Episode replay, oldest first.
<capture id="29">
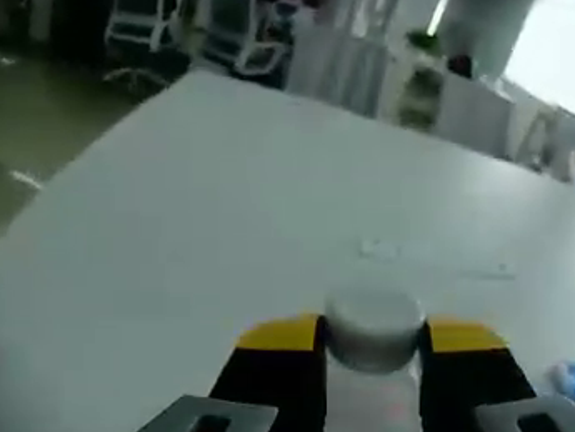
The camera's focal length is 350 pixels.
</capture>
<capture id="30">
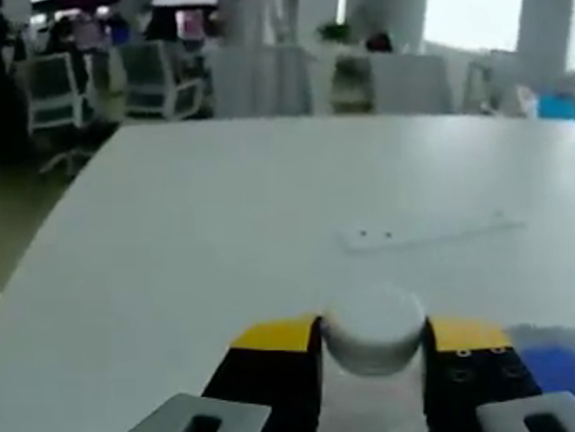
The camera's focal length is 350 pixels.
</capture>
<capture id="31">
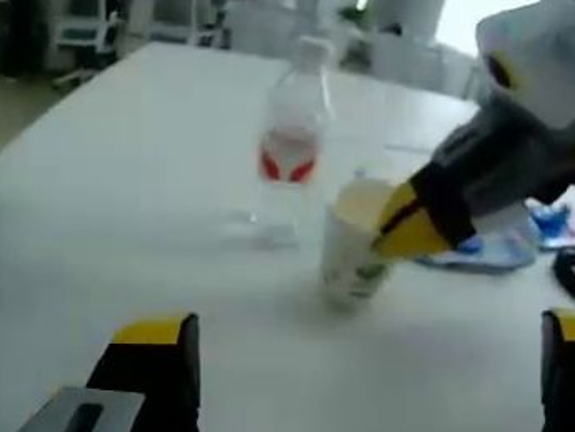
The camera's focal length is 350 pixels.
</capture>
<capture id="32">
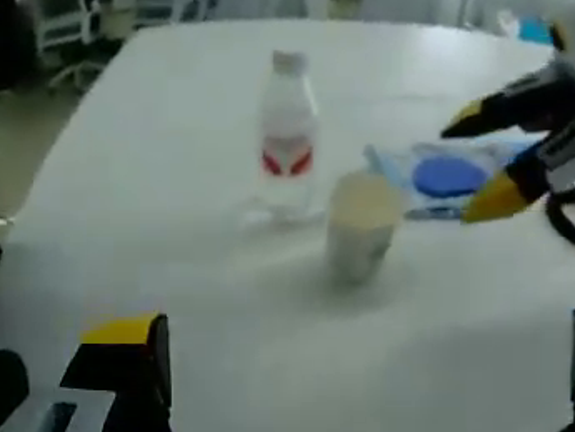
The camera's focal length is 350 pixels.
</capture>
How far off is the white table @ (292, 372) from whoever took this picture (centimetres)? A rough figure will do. The camera is 26cm from the white table @ (292, 372).
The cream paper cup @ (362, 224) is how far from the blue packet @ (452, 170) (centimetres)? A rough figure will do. Around 23cm.
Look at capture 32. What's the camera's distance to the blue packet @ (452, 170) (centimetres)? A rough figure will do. It's about 42cm away.
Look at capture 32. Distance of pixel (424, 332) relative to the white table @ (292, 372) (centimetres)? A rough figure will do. About 12cm.
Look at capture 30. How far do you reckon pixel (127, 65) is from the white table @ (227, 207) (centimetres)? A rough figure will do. Straight line: 222cm.
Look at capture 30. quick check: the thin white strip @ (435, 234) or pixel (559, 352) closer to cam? Going with pixel (559, 352).
